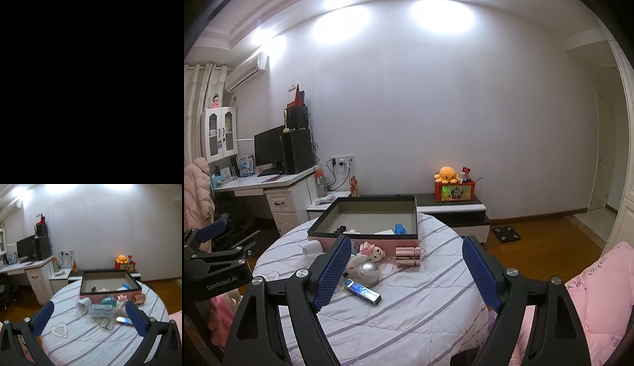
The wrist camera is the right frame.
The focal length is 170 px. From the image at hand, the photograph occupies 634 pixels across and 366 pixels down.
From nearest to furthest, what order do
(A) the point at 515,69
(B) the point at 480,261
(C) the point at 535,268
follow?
(B) the point at 480,261 → (C) the point at 535,268 → (A) the point at 515,69

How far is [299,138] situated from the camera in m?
1.212

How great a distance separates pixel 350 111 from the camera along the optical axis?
1.378 metres

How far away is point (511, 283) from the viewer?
0.205ft

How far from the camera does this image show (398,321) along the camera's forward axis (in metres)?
0.220

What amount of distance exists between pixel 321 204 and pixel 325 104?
0.927m

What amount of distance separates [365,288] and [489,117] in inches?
64.27

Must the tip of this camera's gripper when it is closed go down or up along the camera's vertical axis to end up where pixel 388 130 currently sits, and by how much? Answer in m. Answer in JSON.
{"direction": "up", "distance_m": 0.578}

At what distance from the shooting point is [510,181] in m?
1.568

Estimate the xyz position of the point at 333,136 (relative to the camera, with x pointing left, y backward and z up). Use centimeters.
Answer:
(67.3, -145.4, 52.3)

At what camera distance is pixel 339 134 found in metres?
1.449

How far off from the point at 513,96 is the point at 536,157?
707 mm

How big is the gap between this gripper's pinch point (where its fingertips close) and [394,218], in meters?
0.427

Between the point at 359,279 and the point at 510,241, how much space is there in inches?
62.43

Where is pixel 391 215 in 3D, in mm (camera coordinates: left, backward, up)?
(46, -575, -74)

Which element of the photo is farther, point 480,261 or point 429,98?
point 429,98

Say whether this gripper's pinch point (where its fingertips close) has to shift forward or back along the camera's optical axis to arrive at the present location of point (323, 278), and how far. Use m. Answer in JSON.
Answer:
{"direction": "back", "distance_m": 0.059}

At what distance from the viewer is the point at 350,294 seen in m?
0.275

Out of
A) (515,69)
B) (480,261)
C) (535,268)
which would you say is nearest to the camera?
(480,261)

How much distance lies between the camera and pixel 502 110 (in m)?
1.330

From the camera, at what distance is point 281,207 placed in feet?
3.647

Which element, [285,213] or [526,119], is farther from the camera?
[526,119]

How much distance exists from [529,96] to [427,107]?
1.121 meters

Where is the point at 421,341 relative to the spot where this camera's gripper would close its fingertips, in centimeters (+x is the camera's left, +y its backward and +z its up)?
(-2.2, -5.5, -18.1)

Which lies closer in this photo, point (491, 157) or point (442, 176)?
point (442, 176)

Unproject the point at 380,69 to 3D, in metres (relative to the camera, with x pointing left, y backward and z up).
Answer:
(0.217, -1.242, 1.084)

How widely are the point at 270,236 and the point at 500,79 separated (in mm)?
2998
